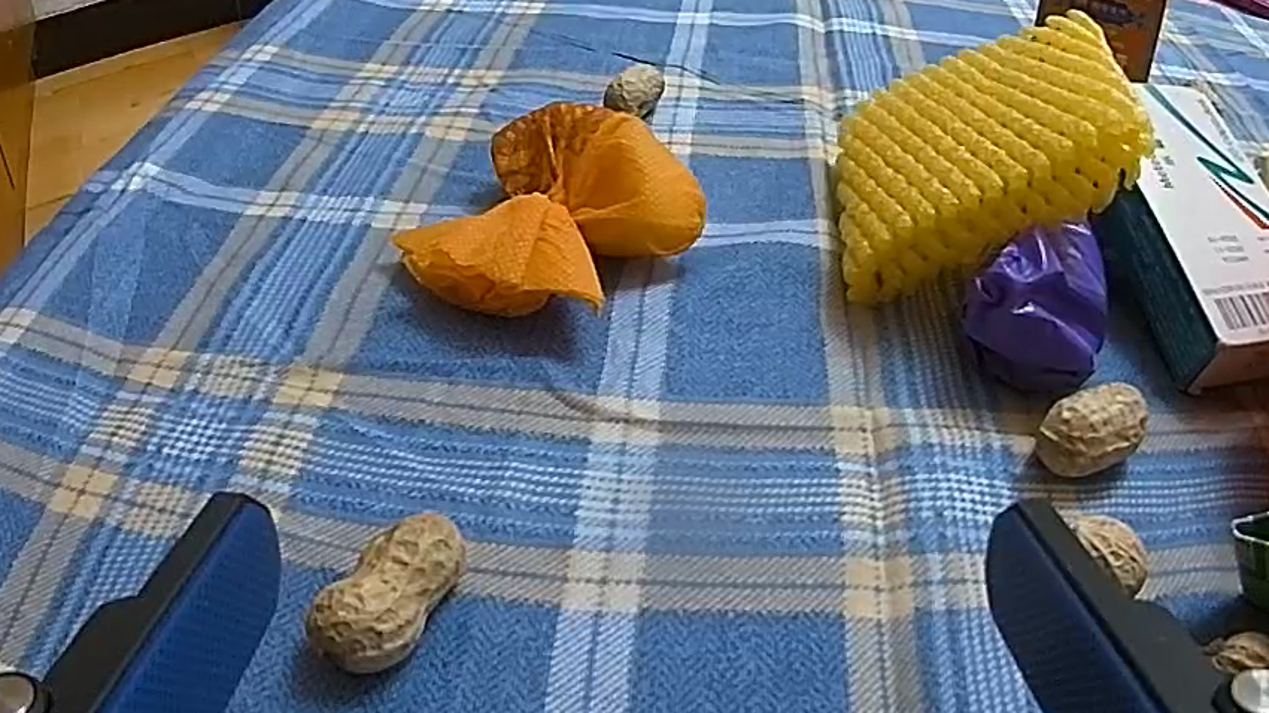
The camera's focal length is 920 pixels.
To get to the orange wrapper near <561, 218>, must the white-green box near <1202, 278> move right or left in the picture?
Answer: left
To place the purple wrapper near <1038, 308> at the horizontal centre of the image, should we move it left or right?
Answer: left
